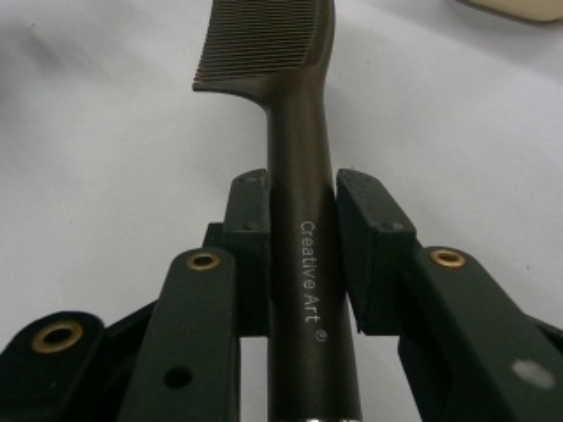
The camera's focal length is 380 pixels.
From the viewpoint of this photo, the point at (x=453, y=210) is 16.2 cm away.
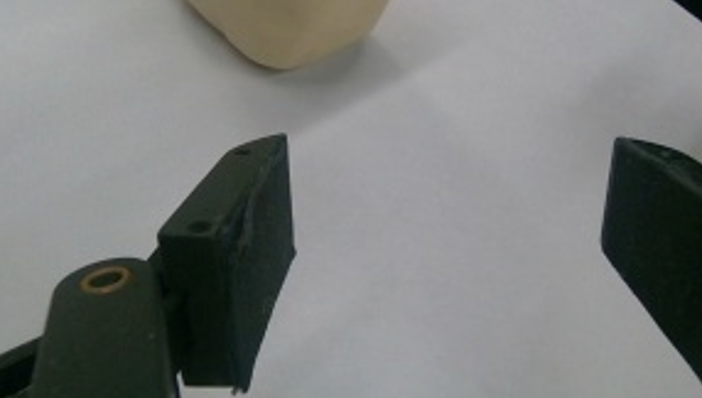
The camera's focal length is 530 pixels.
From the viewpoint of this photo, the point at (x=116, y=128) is 20.2 cm away.
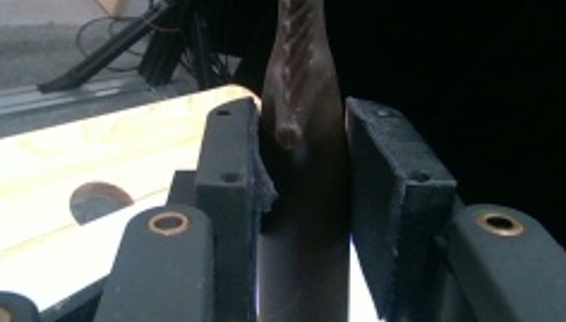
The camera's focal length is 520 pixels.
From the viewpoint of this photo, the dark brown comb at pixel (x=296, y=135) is 9.4 cm away.
